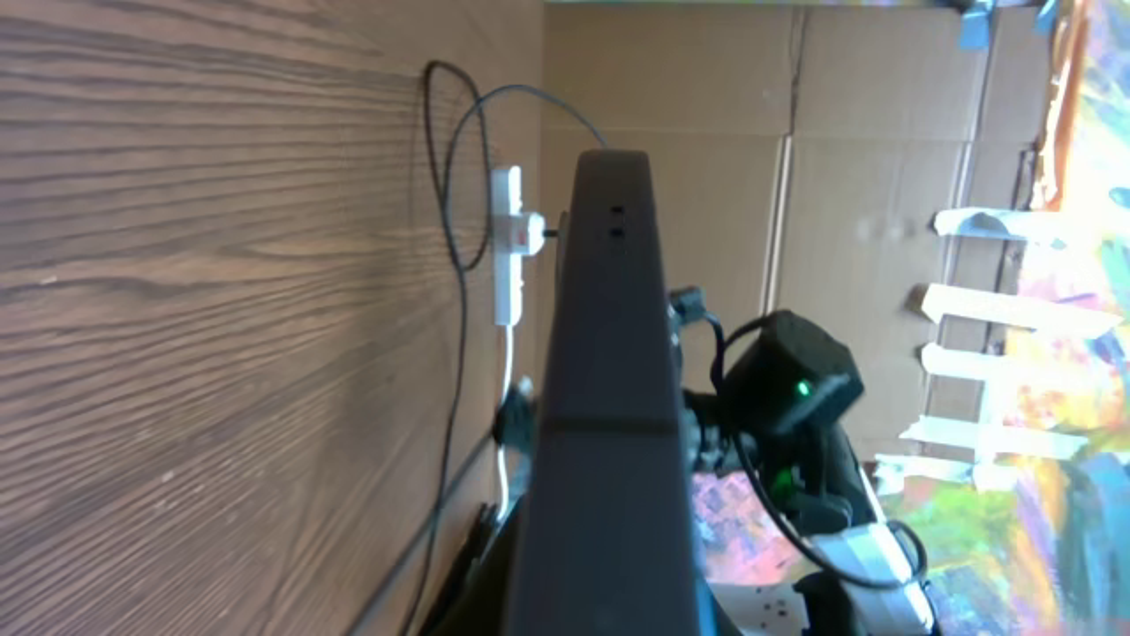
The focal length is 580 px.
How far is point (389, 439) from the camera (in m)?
0.430
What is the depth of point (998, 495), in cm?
109.0
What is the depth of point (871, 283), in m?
1.030
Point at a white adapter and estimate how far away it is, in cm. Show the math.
Pixel: (519, 227)
Edge pixels: (516, 166), (521, 313)
Apparent size = √((521 − 516)² + (313 − 166)²) = 147 px
Real size ≈ 19.3 cm
Distance from the camera = focal length × real size ÷ apparent size = 580 × 19.3 ÷ 147 = 76.1 cm
